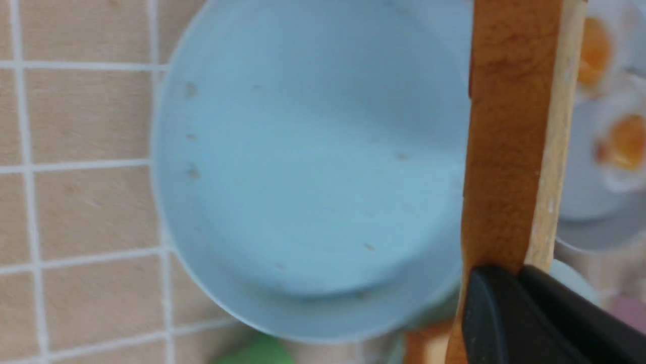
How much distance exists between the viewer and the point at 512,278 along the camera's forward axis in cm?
9.6

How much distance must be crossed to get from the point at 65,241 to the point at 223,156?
7.2cm

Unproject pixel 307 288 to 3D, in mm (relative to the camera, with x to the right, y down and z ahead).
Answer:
(-10, 51, 231)

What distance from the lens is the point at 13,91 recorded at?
6.76 inches

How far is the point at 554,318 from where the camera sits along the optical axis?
0.088m

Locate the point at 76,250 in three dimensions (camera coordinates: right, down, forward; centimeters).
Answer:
(-10.2, 2.5, 18.7)

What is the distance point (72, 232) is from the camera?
0.608 ft

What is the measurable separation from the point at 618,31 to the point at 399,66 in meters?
0.177

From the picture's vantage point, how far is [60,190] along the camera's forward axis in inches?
7.17

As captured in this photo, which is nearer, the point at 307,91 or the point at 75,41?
the point at 75,41

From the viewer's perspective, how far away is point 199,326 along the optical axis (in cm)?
21.1

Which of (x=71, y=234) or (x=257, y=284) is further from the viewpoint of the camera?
(x=257, y=284)

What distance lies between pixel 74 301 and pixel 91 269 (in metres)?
0.014

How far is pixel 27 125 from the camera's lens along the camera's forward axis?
175mm

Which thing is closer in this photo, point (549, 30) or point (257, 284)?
point (549, 30)

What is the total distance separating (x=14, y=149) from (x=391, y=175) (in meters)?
0.170

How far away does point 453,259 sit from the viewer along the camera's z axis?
24.5 centimetres

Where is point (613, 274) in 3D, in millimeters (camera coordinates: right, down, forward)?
(214, 65, 341)

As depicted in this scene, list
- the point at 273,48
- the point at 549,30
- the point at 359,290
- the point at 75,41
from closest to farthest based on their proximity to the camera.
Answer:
the point at 549,30, the point at 75,41, the point at 273,48, the point at 359,290

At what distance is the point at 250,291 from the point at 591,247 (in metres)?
0.233

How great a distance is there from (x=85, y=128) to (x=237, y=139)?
61mm

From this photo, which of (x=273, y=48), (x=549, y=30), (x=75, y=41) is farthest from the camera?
(x=273, y=48)

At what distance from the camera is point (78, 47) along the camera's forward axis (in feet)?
0.588
